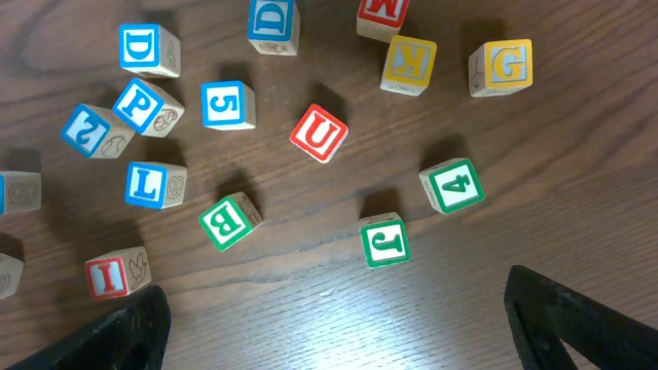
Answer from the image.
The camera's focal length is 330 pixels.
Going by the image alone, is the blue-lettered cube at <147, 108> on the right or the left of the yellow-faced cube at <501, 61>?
left
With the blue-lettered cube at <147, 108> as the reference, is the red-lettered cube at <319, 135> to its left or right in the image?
right
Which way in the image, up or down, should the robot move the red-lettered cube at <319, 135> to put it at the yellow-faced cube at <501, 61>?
up
